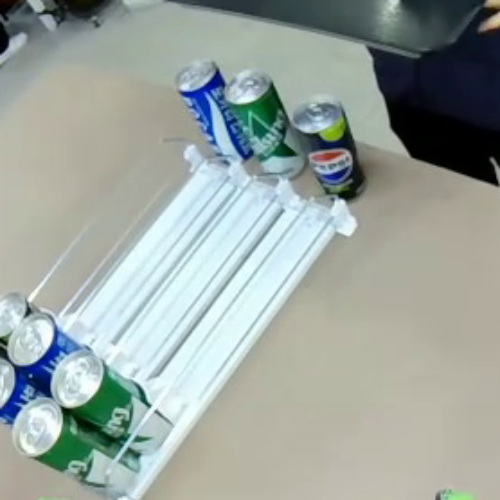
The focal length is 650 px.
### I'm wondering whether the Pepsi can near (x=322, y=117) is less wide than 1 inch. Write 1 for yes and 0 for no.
0

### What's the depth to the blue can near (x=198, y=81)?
68.4 centimeters

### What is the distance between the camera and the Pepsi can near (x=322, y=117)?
61.4 centimeters

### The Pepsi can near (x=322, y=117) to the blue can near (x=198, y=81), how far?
16.0 centimeters

